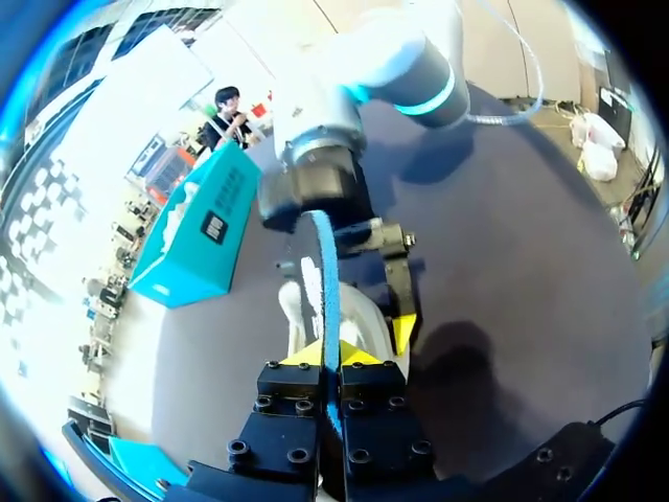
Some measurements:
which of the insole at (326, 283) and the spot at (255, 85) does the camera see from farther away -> the spot at (255, 85)
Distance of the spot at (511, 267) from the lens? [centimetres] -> 17.6 cm
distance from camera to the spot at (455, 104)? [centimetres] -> 18.3 cm
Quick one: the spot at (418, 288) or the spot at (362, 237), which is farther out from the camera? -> the spot at (418, 288)
